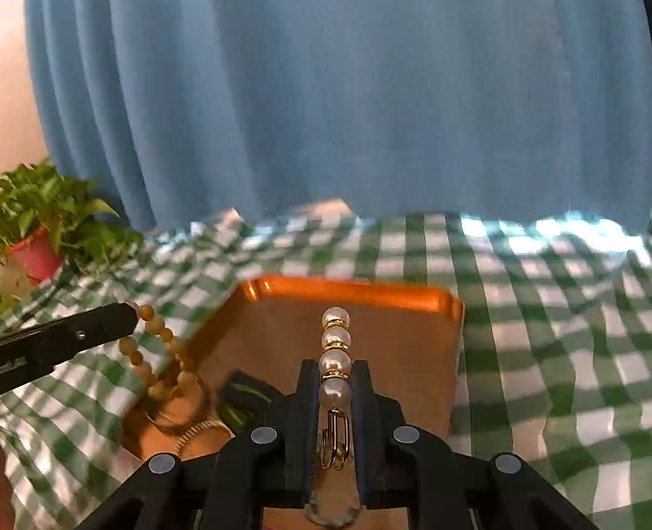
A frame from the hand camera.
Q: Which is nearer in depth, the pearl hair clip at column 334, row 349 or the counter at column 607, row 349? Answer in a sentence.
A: Pretty sure it's the pearl hair clip.
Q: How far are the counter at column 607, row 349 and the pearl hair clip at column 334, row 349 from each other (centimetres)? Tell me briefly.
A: Approximately 25.3 centimeters.
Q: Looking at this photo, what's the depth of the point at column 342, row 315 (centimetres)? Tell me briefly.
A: 15.0 centimeters.
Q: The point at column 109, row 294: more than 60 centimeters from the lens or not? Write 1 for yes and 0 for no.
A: 0
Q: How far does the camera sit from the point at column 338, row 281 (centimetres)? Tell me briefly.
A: About 35.9 centimeters from the camera.
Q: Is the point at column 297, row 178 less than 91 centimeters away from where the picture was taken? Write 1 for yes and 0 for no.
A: 1
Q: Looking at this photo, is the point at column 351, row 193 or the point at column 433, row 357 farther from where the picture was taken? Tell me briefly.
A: The point at column 351, row 193, by depth.
